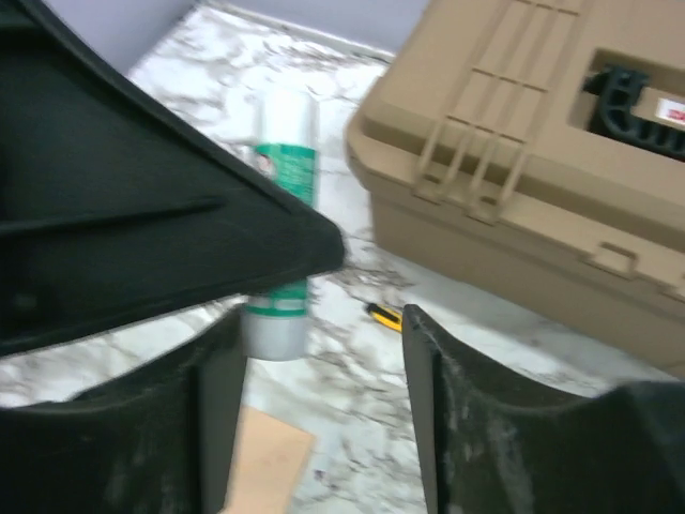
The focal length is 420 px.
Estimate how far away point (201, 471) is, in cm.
9.1
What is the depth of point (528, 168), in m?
0.256
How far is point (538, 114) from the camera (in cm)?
26.5
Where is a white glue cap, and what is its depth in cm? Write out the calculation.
Pixel: (286, 117)
Edges: (258, 114), (316, 119)
Size in the image = √((316 − 258)² + (119 − 114)²) = 58 px
Physical size ≈ 1.6 cm
Depth = focal length × physical size ÷ size in the image = 420 × 1.6 ÷ 58 = 11.6 cm
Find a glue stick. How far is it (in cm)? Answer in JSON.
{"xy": [276, 315], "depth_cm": 11.4}
